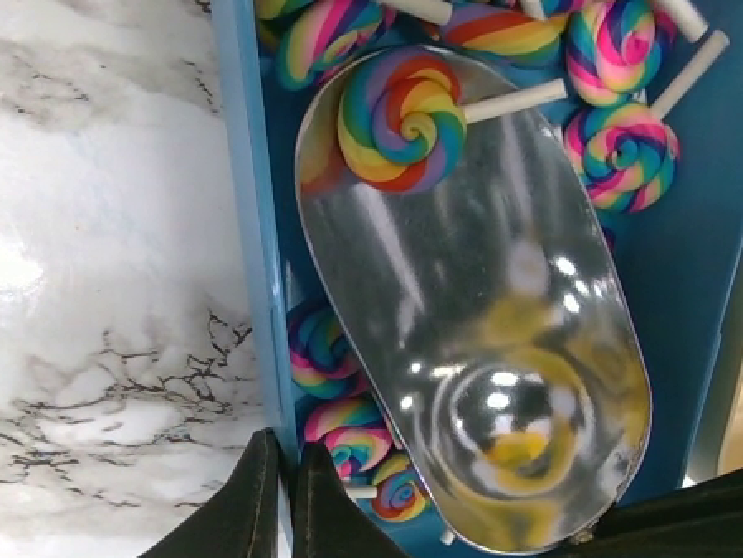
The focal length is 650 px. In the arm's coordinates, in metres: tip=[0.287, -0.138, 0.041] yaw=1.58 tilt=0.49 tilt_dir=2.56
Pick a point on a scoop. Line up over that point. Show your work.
Scoop: at (475, 292)
Where the gripper would land: (293, 436)
Offset right in the picture: about 0.036 m
Offset up in the picture: about 0.038 m
Picture right, in the arm's axes = (cos(yaw), sin(yaw)) = (cos(1.58), sin(1.58)) = (-0.009, 1.000)
Picture up, in the arm's axes = (-sin(yaw), cos(yaw)) = (-1.000, -0.009)
Move = offset right * picture right + offset up * picture up = 0.036 * (-0.009, 1.000) + 0.038 * (-1.000, -0.009) = (-0.038, 0.036) m
Target = tip + move = (0.287, -0.138) + (-0.038, 0.036) = (0.249, -0.102) m
Length of the move = sqrt((-0.038)^2 + 0.036^2) = 0.052 m
Lined up already (within 0.02 m)? 0.052 >= 0.02, so no
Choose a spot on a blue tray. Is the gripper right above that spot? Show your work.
Blue tray: at (677, 252)
Where the gripper would land: (293, 436)
Offset right in the picture: about 0.093 m
Offset up in the picture: about 0.040 m
Picture right, in the arm's axes = (cos(yaw), sin(yaw)) = (cos(1.58), sin(1.58)) = (-0.009, 1.000)
Picture up, in the arm's axes = (-sin(yaw), cos(yaw)) = (-1.000, -0.009)
Move = offset right * picture right + offset up * picture up = 0.093 * (-0.009, 1.000) + 0.040 * (-1.000, -0.009) = (-0.041, 0.093) m
Target = tip + move = (0.287, -0.138) + (-0.041, 0.093) = (0.246, -0.045) m
Length of the move = sqrt((-0.041)^2 + 0.093^2) = 0.102 m
Lined up (within 0.02 m)? 0.102 >= 0.02, so no
